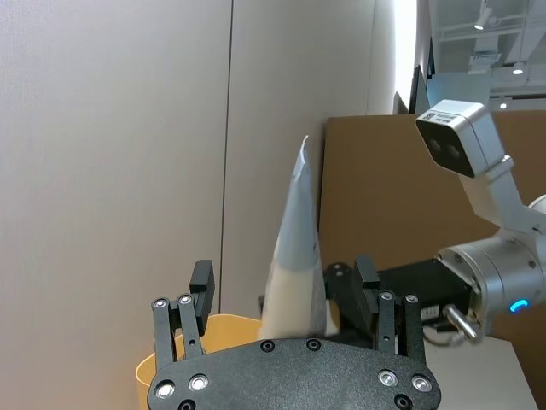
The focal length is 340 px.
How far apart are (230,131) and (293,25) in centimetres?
33.5

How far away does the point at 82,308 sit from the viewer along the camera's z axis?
0.36 metres

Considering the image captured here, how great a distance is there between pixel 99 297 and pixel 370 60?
1.35 meters

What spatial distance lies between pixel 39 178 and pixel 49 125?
5.1 centimetres

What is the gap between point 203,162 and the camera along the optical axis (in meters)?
0.52

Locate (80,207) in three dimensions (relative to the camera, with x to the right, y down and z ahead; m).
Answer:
(-0.200, 0.001, 0.348)

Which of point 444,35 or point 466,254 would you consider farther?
point 444,35

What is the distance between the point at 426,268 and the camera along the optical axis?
264 mm

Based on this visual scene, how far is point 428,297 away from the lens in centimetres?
23.6

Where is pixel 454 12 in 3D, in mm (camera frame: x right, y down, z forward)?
(2004, -2133, 3653)

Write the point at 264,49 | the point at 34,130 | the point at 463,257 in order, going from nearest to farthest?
the point at 463,257, the point at 34,130, the point at 264,49

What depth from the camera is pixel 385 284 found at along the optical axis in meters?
0.25

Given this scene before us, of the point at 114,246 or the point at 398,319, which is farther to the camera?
the point at 114,246

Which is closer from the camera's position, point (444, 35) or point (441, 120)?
point (441, 120)

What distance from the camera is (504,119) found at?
72.3 cm

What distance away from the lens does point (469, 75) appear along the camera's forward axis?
4.43m

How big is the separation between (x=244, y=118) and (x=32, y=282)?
40.7 cm

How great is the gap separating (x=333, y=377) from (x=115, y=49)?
38.7 centimetres

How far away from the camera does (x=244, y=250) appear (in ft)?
2.14

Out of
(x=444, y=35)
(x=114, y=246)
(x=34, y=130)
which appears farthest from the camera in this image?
(x=444, y=35)

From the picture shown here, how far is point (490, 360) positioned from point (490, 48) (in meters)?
4.66

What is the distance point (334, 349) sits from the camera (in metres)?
0.13

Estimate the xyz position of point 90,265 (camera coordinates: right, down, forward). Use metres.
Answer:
(-0.199, 0.064, 0.365)
